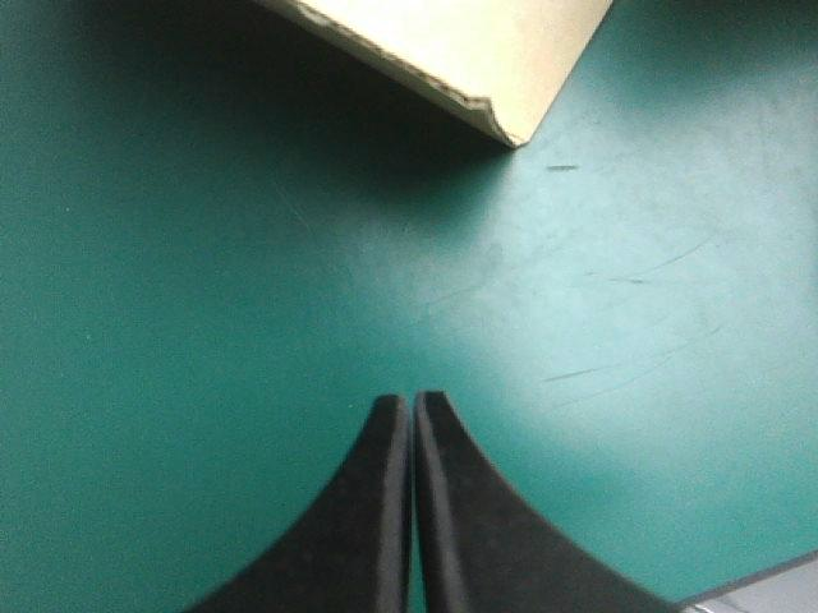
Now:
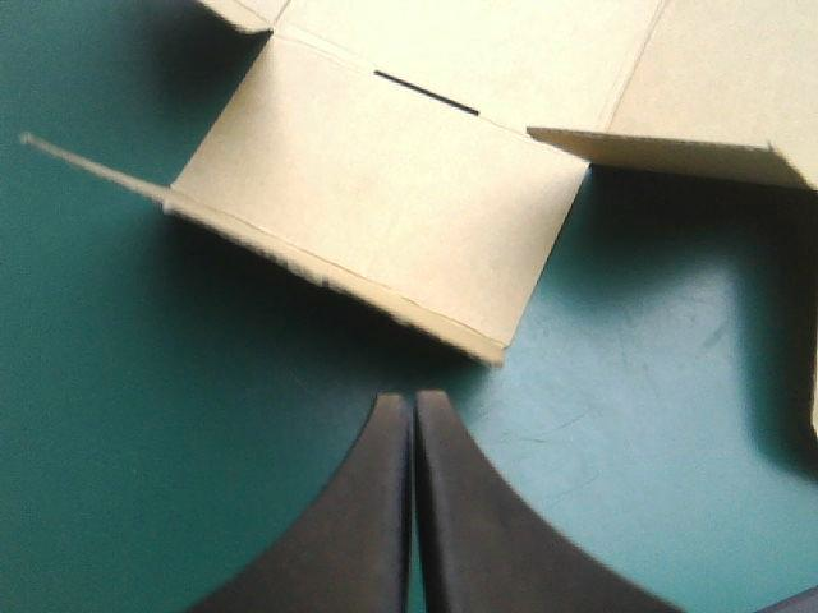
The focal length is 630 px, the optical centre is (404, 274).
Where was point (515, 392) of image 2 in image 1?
[603, 216]
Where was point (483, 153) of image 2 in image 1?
out of view
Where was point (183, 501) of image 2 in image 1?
[157, 372]
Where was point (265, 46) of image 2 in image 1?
out of view
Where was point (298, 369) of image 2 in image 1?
[296, 197]
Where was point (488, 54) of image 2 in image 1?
out of view
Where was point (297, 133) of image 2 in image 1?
out of view
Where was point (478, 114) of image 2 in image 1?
out of view
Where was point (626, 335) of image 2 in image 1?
[771, 125]
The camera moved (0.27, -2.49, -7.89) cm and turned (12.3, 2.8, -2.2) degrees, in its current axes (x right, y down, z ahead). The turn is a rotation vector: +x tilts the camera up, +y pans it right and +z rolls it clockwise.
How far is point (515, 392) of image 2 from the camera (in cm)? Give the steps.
In image 1: (603, 216)
Lens distortion: small
With the camera's turn undone = (603, 216) rotated by (-12.3, -2.8, 2.2) degrees = (570, 359)
Disparity in x = 570 − 515 = 55 px
Pixels from centre = 570 − 404 = 166 px
Depth = (focal length × move right − pixels from centre × move ahead) / disparity = (630 × 0.27 − 166 × (-7.89)) / 55 = (170.1 − (-1309.74)) / 55 = 1479.84 / 55 = 26.9 cm
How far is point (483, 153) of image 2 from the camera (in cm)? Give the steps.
In image 1: out of view, so can't triangulate
Estimated depth ≈ 30.6 cm
